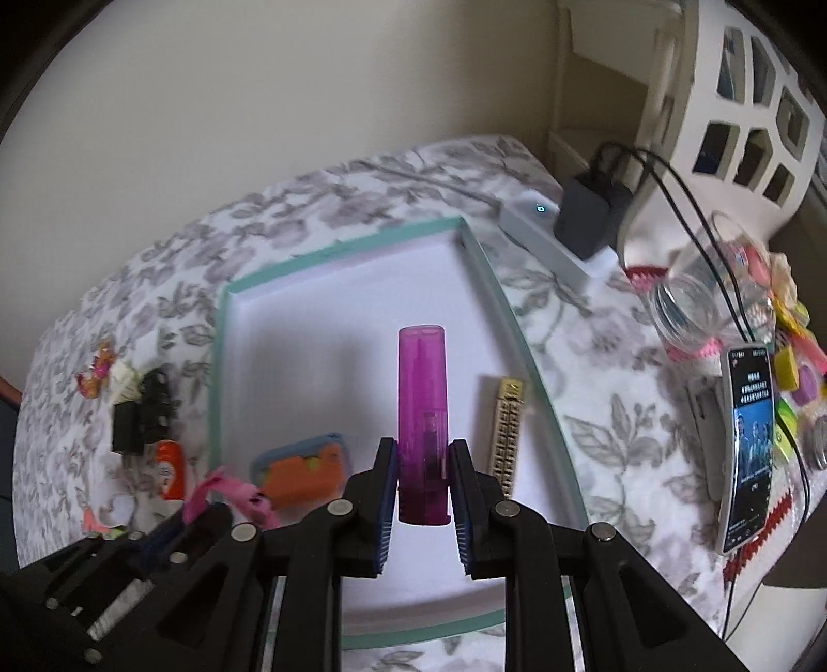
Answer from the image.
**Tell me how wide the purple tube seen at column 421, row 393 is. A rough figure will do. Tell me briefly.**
Somewhere near 0.02 m.

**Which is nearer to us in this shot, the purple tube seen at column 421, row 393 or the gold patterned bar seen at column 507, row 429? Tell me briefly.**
The purple tube, by the look of it.

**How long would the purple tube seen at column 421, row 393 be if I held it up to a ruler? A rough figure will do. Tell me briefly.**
0.08 m end to end.

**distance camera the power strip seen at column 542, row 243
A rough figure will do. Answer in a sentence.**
I'd estimate 0.25 m.

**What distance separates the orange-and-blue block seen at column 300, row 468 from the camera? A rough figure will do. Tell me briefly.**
0.18 m, roughly.

